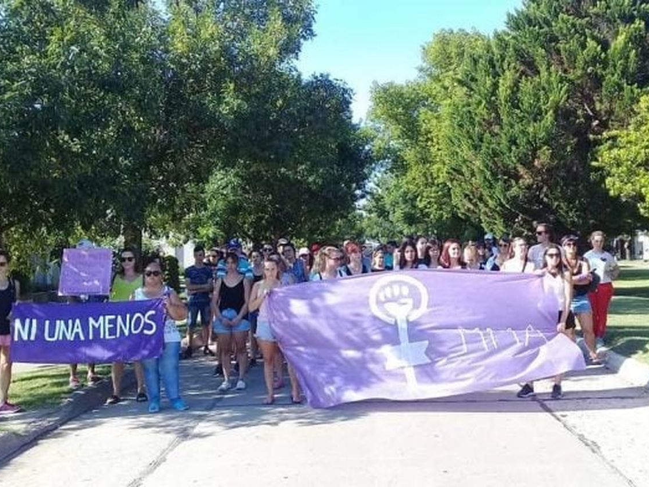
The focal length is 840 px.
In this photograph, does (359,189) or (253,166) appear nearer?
(253,166)

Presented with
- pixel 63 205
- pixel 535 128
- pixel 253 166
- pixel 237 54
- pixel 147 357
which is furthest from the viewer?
pixel 535 128

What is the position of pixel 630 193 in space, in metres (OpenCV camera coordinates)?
(6.87, -1.11, 18.73)

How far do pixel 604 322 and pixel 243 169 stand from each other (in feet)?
31.5

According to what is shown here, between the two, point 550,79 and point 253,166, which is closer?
point 253,166

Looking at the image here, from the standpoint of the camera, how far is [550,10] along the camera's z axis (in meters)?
25.6

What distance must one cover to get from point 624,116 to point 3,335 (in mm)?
18559

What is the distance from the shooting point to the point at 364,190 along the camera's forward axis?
3697 centimetres

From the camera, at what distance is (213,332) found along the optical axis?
10.8 m

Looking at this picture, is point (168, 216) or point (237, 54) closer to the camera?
point (237, 54)

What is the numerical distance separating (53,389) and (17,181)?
270 centimetres

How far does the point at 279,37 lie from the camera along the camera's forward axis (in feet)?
55.6

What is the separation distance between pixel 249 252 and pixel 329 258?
21.0 ft

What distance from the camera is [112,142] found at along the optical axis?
10.7 metres

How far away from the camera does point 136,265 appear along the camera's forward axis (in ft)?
40.5

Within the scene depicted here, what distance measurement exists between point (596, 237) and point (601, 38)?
15082 millimetres

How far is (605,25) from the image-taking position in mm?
24701

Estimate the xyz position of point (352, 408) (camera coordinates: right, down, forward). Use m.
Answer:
(0.29, 1.75, 8.93)

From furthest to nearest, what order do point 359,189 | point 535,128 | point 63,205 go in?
point 359,189 → point 535,128 → point 63,205

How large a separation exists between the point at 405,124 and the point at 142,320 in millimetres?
41882

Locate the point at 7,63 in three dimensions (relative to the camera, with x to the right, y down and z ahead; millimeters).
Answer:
(-3567, -2031, 9540)

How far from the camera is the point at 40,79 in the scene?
9.49 metres

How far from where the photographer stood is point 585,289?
10.9 m
